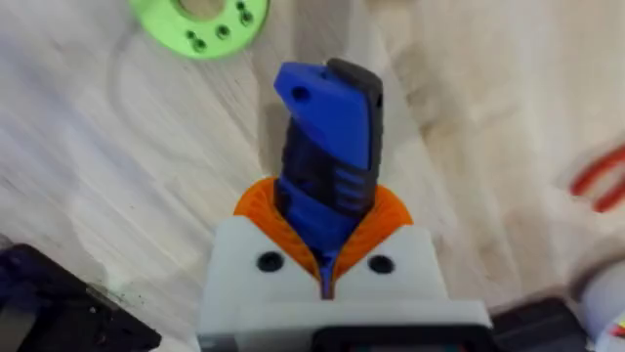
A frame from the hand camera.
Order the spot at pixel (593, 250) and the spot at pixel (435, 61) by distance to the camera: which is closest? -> the spot at pixel (435, 61)
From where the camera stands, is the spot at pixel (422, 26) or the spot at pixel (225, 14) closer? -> the spot at pixel (225, 14)
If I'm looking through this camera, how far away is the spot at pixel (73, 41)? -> ~25.5 centimeters
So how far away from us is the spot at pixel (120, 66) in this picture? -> ~26.7 centimeters
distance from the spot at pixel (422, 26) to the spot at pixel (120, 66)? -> ~23.0 centimeters
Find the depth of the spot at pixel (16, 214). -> ~32.7 centimeters
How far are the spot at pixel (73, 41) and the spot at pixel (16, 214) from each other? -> ~18.3 centimeters
